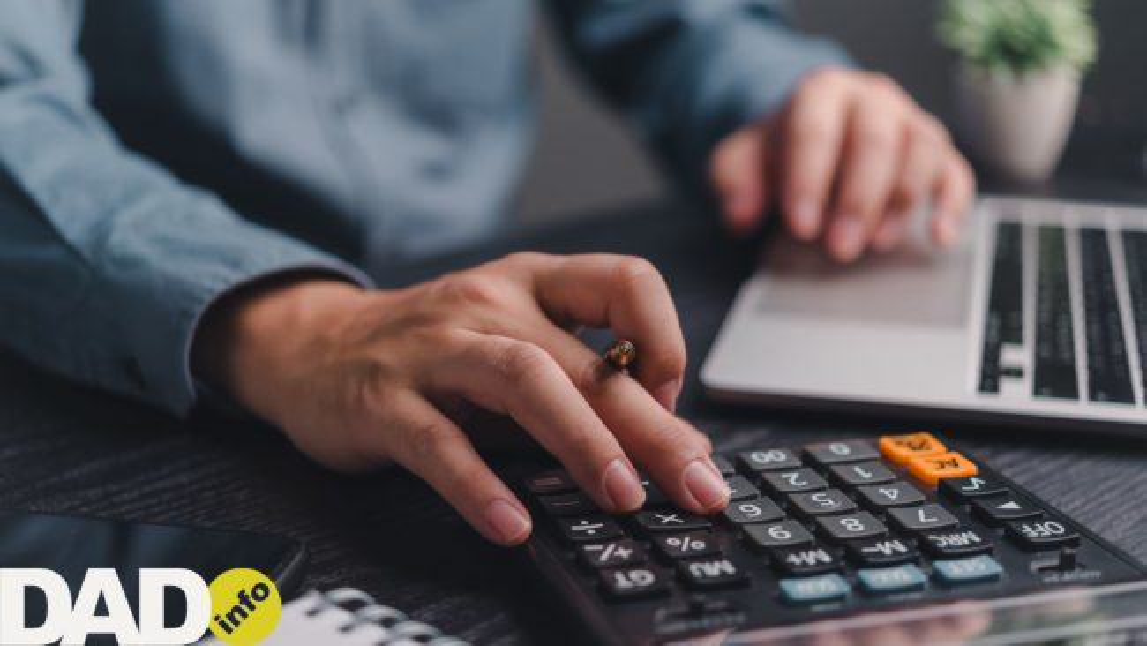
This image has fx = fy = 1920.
Question: Work out how long the orange plastic object seen at column 941, row 468 is. Report lengths in cm. Leave out the unit.
Answer: 1.8

Question: What is the distance between the teal calculator key seen at column 814, row 588 and the orange plastic object seen at column 941, row 468, measured point to point? Report lengths in cm. Leave out the unit.
Answer: 7.6

Question: What's the real length of the teal calculator key seen at column 814, row 588, longest dimension? Report lengths in cm. Leave out the unit.
Answer: 1.6

